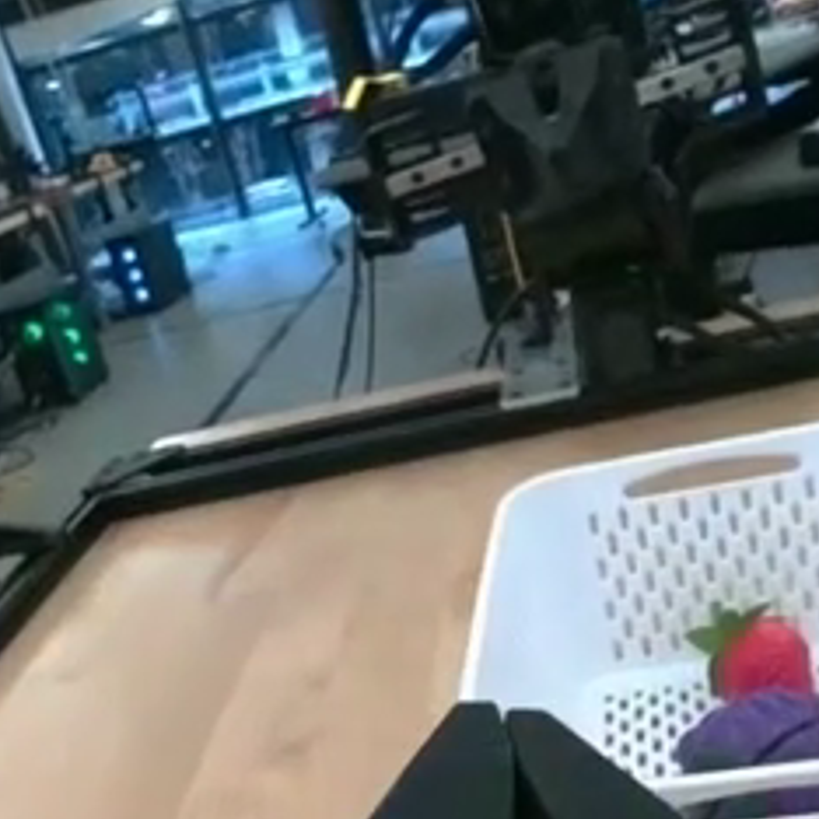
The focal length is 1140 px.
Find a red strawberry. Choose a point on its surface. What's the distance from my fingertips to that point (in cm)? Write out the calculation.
Where the fingertips would meet: pixel (516, 768), depth ≈ 11.0 cm
Red strawberry: pixel (747, 642), depth ≈ 37.1 cm
Ahead = object depth − fingertip depth = 37.1 − 11.0 = 26.1 cm
Right of the fingertips ≈ 10.0 cm
Down from the fingertips ≈ 0.4 cm
Distance = √(ahead² + right² + down²) = √(26.1² + 10.0² + 0.4²) = 28.0 cm
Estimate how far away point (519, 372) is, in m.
0.741
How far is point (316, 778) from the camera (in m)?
0.421
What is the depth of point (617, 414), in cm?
68.6
